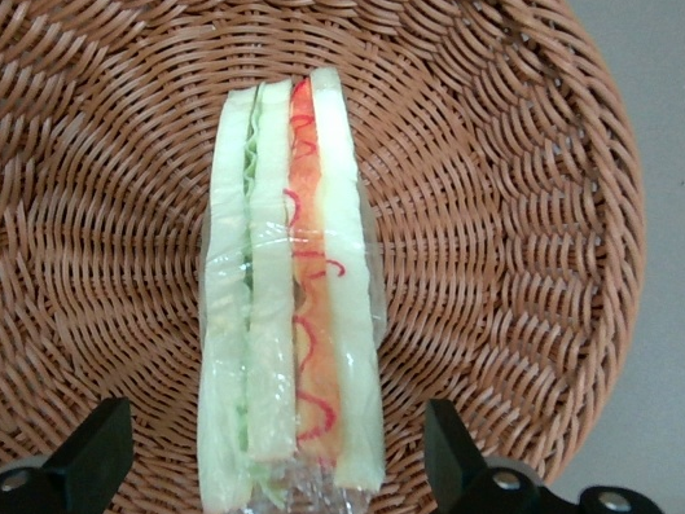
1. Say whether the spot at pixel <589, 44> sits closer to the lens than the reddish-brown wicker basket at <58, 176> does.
Yes
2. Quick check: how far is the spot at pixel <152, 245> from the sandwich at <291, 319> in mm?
117 mm
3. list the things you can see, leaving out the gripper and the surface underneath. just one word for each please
sandwich, basket, wrapper
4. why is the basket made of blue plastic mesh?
it isn't blue mesh, it's a brown woven wicker-style basket.
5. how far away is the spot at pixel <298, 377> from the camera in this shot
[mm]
131 mm
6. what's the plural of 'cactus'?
cacti or cactuses
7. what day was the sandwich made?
can't tell from the photo
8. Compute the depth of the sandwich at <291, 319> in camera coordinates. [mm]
138 mm
